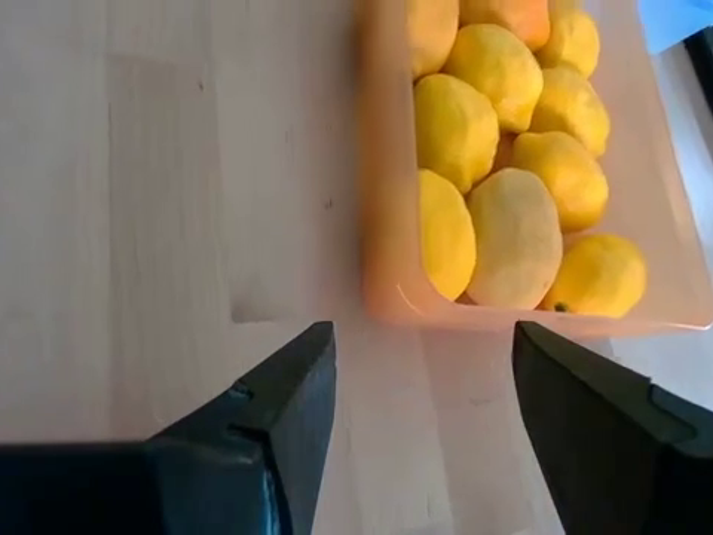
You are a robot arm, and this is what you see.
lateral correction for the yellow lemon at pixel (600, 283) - Right
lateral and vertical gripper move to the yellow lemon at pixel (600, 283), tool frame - Right 0.11 metres, down 0.04 metres
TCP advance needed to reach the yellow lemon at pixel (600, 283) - 0.15 metres
